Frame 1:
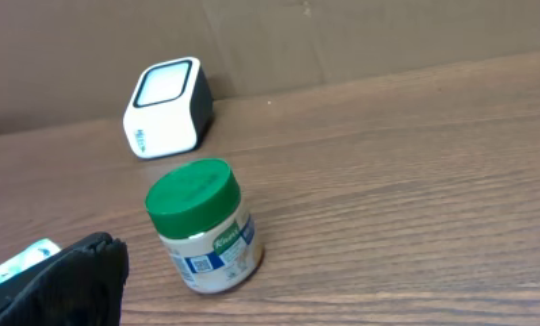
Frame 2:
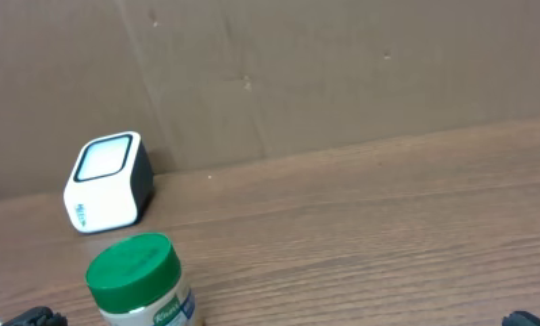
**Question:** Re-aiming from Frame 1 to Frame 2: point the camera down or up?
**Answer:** Up.

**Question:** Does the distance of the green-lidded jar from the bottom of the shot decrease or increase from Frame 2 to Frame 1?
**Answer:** Increase.

